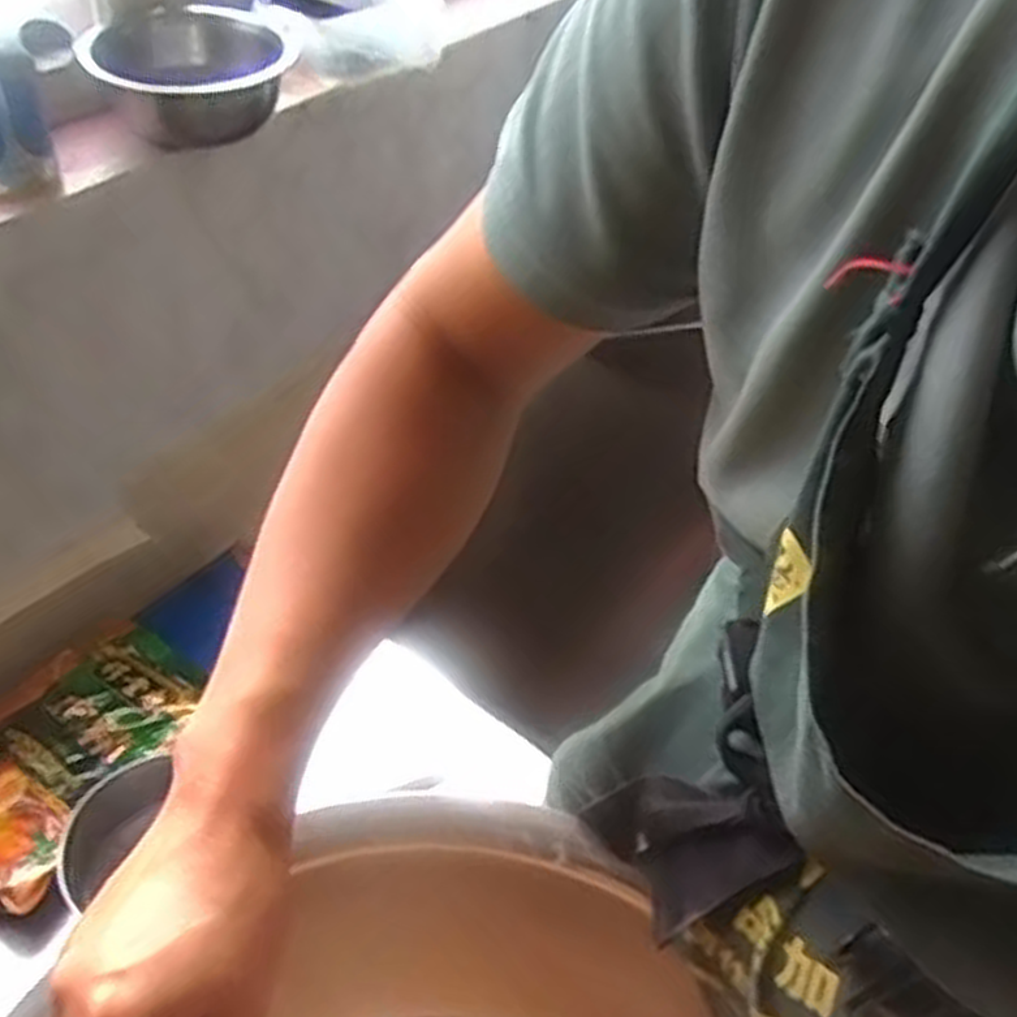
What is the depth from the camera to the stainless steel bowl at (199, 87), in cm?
97.9
